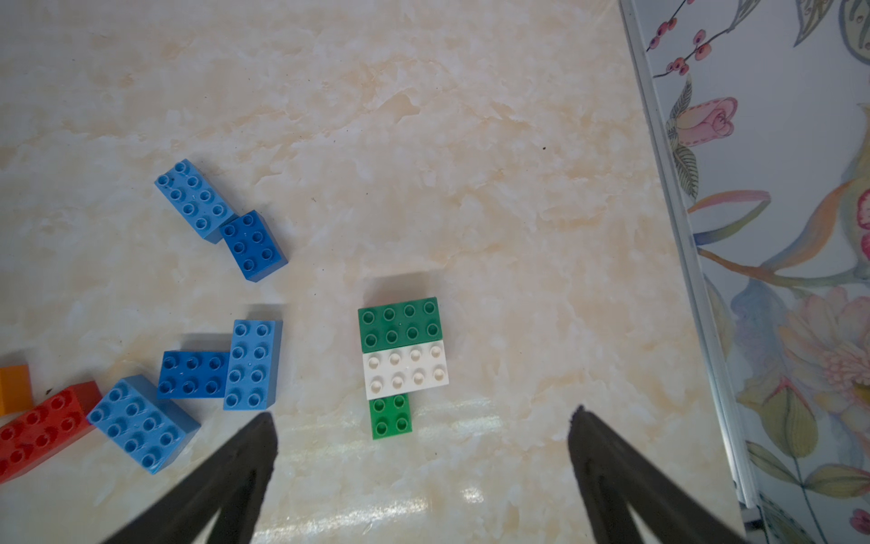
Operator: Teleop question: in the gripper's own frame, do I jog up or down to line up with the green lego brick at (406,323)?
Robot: down
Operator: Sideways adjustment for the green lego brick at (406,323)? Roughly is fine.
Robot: 2cm to the left
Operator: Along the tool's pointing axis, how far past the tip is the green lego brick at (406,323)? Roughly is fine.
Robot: 14cm
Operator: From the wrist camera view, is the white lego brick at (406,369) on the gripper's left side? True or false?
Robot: true
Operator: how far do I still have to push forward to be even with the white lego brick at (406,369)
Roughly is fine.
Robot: 12cm
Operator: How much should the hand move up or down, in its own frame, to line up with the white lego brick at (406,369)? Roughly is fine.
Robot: 9cm down
